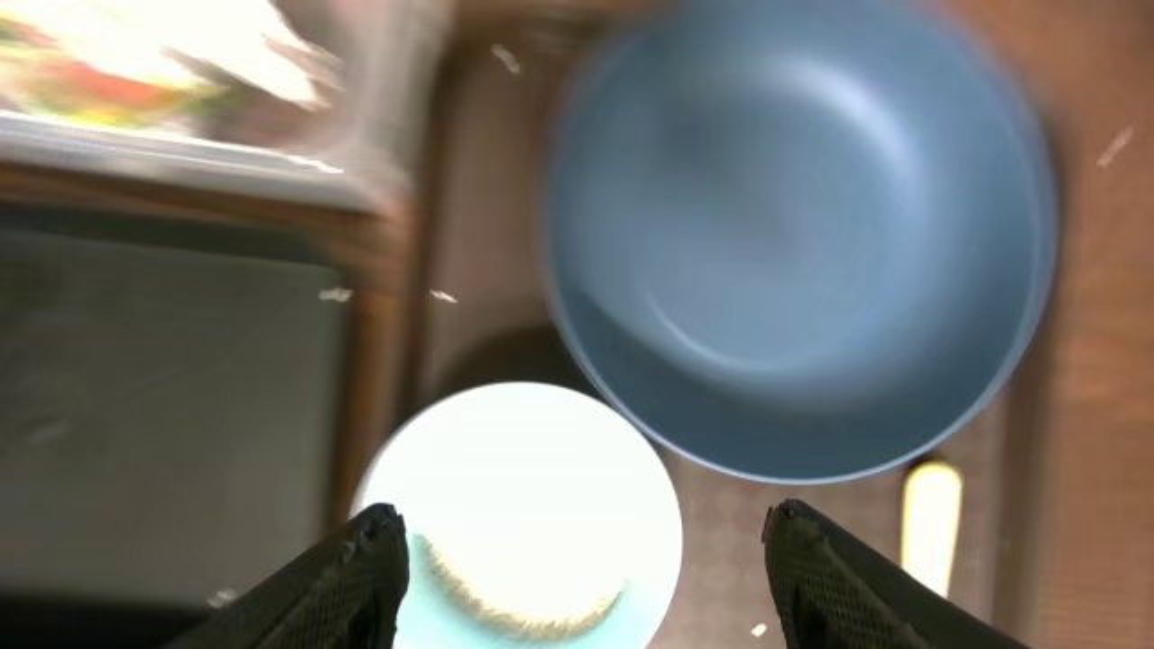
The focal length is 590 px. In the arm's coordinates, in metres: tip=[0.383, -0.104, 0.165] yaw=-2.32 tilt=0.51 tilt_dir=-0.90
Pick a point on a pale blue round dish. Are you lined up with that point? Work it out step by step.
Pale blue round dish: at (803, 191)
Spot straight below the gripper: (547, 424)
Gap right in the picture ≈ 0.120 m
Gap up in the picture ≈ 0.107 m
Picture right, in the arm's axes = (cos(yaw), sin(yaw)) = (cos(-2.32), sin(-2.32)) = (-0.681, -0.732)
Picture up, in the arm's axes = (-sin(yaw), cos(yaw)) = (0.732, -0.681)
Move = gap right * picture right + gap up * picture up = 0.120 * (-0.681, -0.732) + 0.107 * (0.732, -0.681) = (-0.003, -0.161) m
Goal = tip + move = (0.383, -0.104) + (-0.003, -0.161) = (0.380, -0.265) m
Distance to move = sqrt((-0.003)^2 + (-0.161)^2) = 0.161 m
Lined up (within 0.02 m)? 0.161 >= 0.02, so no
